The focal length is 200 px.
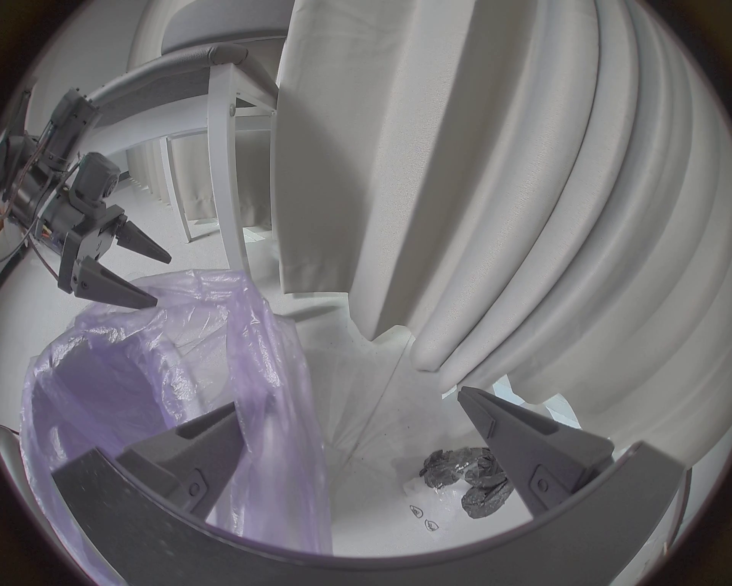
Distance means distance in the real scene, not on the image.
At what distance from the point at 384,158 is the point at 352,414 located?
40.3 cm

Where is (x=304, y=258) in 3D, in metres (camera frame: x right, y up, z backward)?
(-0.125, 0.072, -0.387)

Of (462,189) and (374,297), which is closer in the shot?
(462,189)

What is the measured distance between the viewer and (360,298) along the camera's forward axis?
36.8 centimetres

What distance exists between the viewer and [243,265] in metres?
0.26

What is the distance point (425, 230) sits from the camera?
9.83 inches

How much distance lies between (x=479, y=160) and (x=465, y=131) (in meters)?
0.05

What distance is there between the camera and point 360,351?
387 millimetres

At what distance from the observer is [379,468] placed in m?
0.24

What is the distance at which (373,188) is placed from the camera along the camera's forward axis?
11.66 inches

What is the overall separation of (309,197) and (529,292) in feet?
1.12

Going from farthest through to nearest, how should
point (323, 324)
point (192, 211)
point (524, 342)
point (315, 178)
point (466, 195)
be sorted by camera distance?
point (192, 211) → point (323, 324) → point (315, 178) → point (466, 195) → point (524, 342)

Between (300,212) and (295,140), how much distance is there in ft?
0.39

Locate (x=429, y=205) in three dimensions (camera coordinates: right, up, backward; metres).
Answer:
(0.078, 0.107, -0.222)

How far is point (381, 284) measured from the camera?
29.5 centimetres

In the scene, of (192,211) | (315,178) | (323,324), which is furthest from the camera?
(192,211)

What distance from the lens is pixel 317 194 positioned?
12.03 inches

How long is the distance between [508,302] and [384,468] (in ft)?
0.96

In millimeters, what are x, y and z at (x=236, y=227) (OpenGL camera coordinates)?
(-171, 86, -222)

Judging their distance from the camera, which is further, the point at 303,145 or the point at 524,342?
the point at 303,145

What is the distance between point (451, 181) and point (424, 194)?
50 millimetres

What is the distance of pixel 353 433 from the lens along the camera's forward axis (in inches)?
10.68

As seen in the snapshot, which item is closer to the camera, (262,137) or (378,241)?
(378,241)
